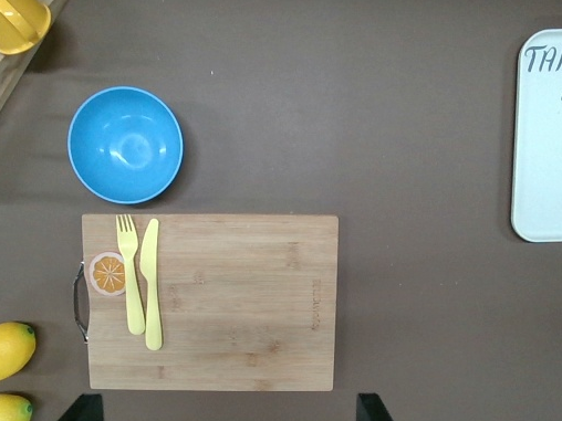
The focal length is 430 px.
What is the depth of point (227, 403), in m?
0.589
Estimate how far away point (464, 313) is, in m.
0.576
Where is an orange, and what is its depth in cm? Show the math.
Position in the image: (105, 272)
Edges: (106, 252), (106, 295)
Apparent size = 295 - 252 = 43 px
Physical size: about 5.6 cm
Distance = focal length * physical size / apparent size = 430 * 5.6 / 43 = 56.0 cm
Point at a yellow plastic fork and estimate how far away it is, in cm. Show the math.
Position in the image: (127, 241)
Edges: (125, 215), (136, 334)
Apparent size = sqrt((136 - 125)^2 + (334 - 215)^2) = 120 px
Physical size: about 15.5 cm
Distance = focal length * physical size / apparent size = 430 * 15.5 / 120 = 55.5 cm
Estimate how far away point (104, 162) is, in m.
0.527
